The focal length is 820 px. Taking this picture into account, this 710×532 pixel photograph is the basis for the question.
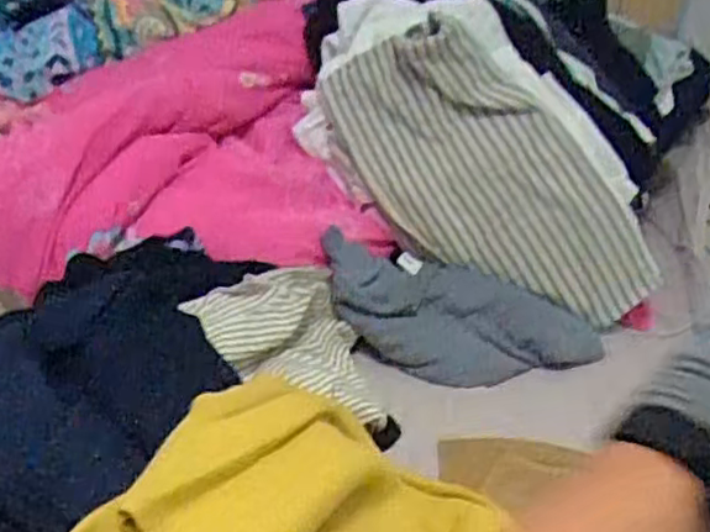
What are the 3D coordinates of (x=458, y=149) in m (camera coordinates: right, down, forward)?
(0.140, -0.158, 1.119)

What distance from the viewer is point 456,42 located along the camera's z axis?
1124 millimetres

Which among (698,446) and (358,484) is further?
(358,484)

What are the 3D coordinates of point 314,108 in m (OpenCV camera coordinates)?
(-0.057, -0.219, 1.133)

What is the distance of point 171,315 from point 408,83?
54.5 cm

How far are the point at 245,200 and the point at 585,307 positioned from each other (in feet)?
1.574

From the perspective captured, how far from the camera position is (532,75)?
115.9 centimetres

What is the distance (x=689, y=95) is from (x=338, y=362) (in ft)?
2.583

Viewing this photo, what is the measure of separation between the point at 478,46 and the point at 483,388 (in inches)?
18.74

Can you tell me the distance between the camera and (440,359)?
1015mm

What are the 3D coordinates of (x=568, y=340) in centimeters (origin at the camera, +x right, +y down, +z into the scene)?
(27.8, 9.7, 108.0)

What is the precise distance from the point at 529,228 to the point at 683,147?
16.39 inches

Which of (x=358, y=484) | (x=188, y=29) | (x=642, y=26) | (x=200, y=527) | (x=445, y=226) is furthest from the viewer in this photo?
(x=642, y=26)

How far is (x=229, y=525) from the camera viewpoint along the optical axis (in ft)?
1.762

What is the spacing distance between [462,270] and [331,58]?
1.139 ft

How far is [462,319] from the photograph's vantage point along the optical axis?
3.449ft

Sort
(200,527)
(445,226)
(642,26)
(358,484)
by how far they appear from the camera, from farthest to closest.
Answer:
1. (642,26)
2. (445,226)
3. (358,484)
4. (200,527)

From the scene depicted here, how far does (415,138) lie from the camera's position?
1.115 metres

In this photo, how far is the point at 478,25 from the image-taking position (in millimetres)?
1174

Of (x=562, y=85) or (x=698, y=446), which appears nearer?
(x=698, y=446)

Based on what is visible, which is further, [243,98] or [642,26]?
[642,26]

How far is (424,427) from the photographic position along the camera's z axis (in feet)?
3.168

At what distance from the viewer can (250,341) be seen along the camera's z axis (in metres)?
0.915
